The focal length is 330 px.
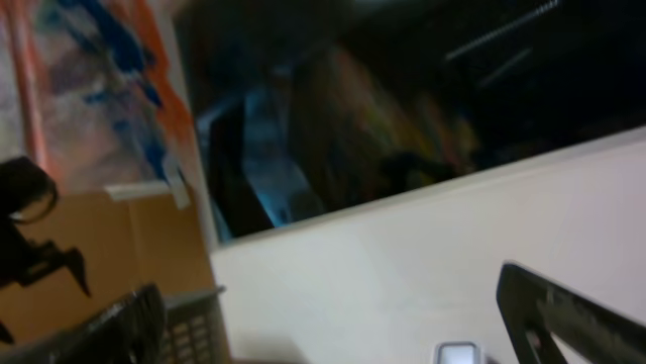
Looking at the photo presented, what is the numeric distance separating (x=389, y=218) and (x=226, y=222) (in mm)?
563

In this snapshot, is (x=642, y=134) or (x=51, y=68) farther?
(x=51, y=68)

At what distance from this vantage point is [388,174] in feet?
2.37

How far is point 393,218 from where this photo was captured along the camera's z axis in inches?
27.34

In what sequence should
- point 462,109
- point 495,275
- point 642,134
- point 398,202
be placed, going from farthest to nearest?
point 398,202 > point 462,109 > point 495,275 > point 642,134

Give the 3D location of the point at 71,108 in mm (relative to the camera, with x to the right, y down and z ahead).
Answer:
(-702, -203, 914)

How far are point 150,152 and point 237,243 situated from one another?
0.40 metres

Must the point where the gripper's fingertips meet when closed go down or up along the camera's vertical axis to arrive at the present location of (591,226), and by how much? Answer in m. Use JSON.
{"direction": "down", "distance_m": 0.036}

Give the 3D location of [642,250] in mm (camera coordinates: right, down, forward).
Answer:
(461, 99, 465)

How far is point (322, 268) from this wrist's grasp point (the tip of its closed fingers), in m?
0.74

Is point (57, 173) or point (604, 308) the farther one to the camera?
point (57, 173)

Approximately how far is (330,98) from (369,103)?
109 millimetres

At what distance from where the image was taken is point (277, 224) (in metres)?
0.92

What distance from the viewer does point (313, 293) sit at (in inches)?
32.93

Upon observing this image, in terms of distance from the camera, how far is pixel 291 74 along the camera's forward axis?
2.843 feet

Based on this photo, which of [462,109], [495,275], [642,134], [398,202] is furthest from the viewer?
[398,202]

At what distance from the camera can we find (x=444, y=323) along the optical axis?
64.0 cm

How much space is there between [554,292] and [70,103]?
45.62 inches

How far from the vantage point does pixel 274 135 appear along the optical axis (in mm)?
914

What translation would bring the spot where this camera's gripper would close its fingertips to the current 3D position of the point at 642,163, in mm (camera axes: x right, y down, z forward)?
(459, -59, 367)

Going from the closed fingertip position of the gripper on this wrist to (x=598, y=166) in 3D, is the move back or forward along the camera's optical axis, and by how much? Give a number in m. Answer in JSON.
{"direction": "forward", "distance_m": 0.396}

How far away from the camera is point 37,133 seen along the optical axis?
0.85 m

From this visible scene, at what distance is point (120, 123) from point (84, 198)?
265mm

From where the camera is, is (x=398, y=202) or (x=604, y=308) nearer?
(x=604, y=308)

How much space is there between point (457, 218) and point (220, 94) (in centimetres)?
79.1

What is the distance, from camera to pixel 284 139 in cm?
89.2

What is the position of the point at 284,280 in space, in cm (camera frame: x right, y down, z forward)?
(-9.8, 27.3, 89.5)
